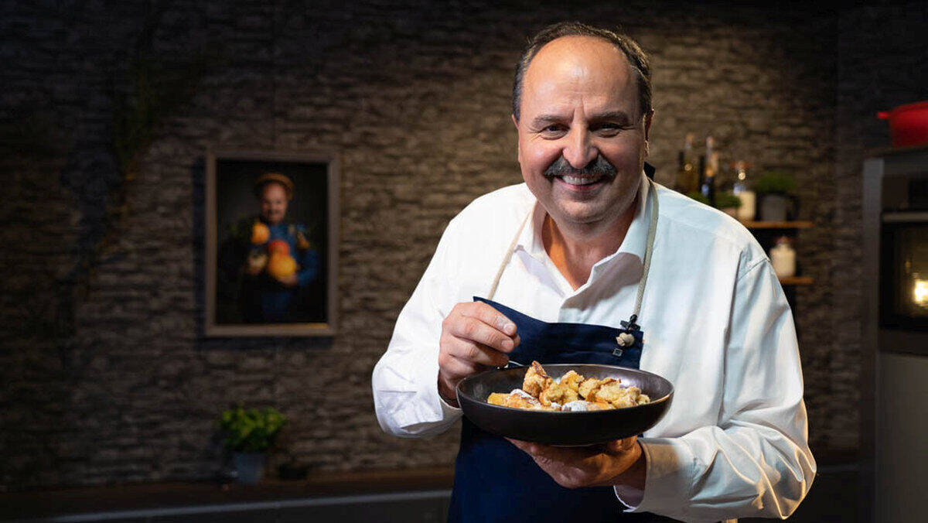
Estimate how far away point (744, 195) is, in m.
4.391
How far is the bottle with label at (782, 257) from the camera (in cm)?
443.4
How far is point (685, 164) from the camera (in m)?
4.359
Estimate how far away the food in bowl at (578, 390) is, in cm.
103.5
